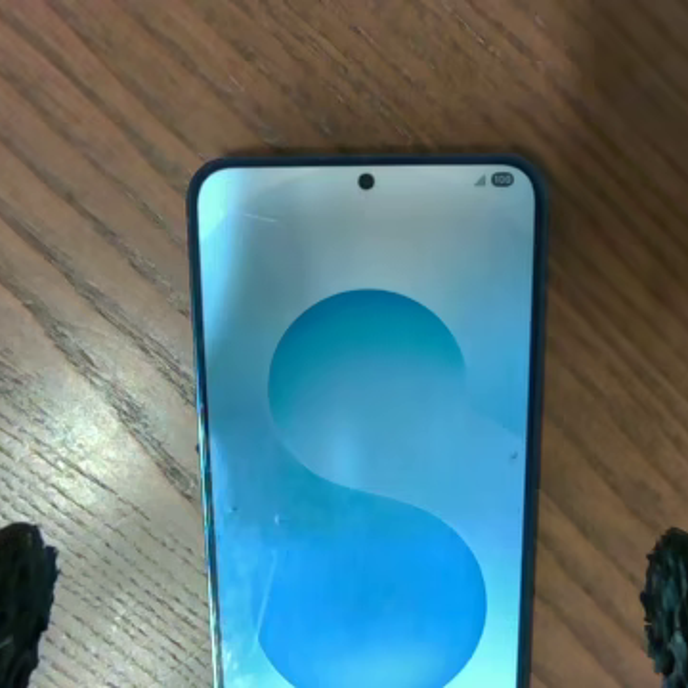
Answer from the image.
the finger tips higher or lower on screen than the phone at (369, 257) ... lower
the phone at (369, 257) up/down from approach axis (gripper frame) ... 3 centimeters up
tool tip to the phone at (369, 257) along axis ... 6 centimeters
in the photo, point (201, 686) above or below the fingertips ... below
